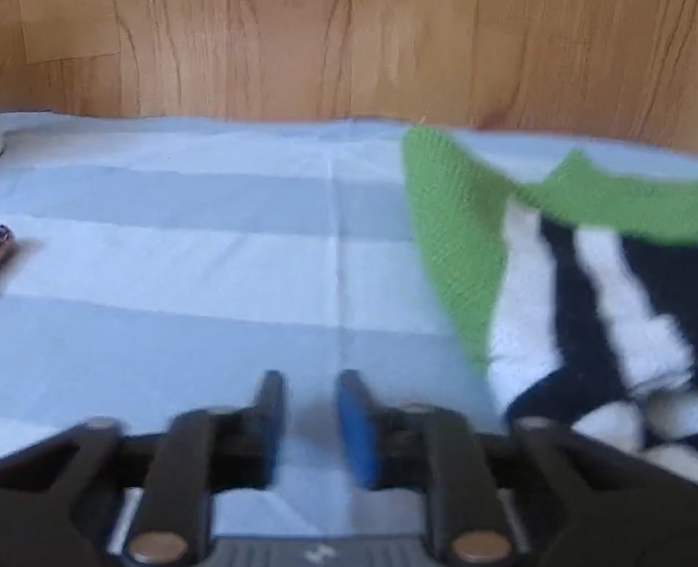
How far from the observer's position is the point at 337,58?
0.357m

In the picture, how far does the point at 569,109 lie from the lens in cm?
36.7

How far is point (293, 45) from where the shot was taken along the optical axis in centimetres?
35.3

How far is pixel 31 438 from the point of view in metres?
0.151

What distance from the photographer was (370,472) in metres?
0.100

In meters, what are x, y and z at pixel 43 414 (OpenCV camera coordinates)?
(-0.101, 0.045, 0.159)

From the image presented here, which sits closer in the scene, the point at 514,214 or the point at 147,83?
the point at 514,214

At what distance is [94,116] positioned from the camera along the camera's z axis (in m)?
0.383

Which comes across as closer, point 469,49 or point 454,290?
point 454,290

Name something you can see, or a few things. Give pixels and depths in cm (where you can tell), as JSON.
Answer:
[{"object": "striped sweater", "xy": [636, 281]}, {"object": "blue tablecloth", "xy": [174, 238], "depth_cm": 24.3}]

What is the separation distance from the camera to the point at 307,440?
16.2cm

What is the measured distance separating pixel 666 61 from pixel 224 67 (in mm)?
331

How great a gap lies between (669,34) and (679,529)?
1.288 feet

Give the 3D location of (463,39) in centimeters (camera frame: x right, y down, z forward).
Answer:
(8.1, -16.6, 34.4)

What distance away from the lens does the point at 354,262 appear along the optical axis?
9.15 inches

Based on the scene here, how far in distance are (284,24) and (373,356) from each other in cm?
26.2

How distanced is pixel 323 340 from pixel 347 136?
187 millimetres
